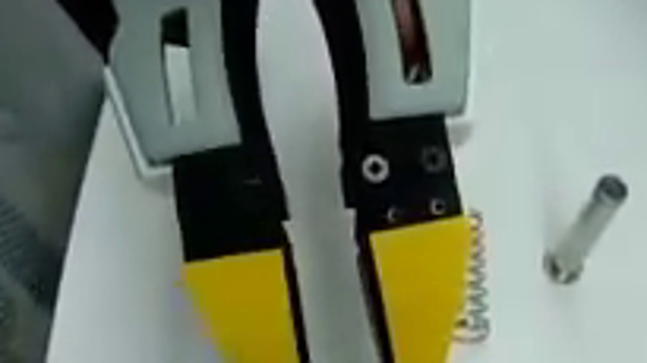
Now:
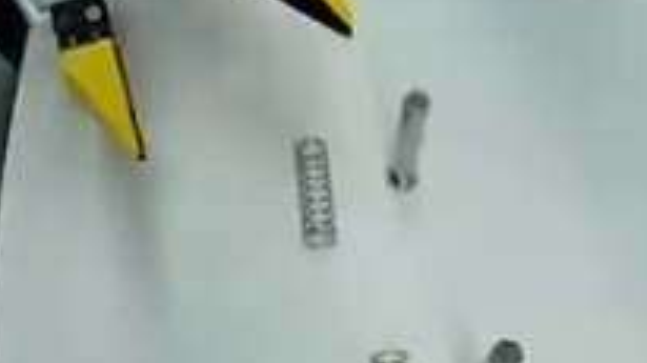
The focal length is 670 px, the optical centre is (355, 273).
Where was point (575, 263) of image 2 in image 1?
out of view
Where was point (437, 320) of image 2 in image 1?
out of view
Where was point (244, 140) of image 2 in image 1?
hidden
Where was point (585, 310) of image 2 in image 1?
out of view
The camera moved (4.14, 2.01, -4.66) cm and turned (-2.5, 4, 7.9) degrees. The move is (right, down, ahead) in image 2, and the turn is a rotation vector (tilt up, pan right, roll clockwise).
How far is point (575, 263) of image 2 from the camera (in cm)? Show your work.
In image 1: out of view, so can't triangulate
Estimated depth ~ 30.7 cm
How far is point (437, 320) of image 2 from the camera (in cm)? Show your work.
In image 1: out of view, so can't triangulate
Estimated depth ~ 29.1 cm
